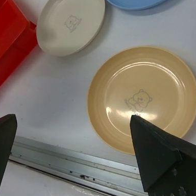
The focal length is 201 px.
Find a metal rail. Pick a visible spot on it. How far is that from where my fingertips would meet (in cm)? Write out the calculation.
Where the fingertips would meet: pixel (72, 119), depth ≈ 14.9 cm
Metal rail: pixel (81, 164), depth ≈ 41.8 cm
Forward = object depth − fingertip depth = 41.8 − 14.9 = 26.9 cm
Right of the fingertips ≈ 0.7 cm
Down from the fingertips ≈ 12.8 cm
Straight-line distance = √(forward² + right² + down²) = √(26.9² + 0.7² + 12.8²) = 29.8 cm
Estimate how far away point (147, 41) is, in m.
0.396
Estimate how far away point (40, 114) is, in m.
0.494
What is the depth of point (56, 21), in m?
0.536
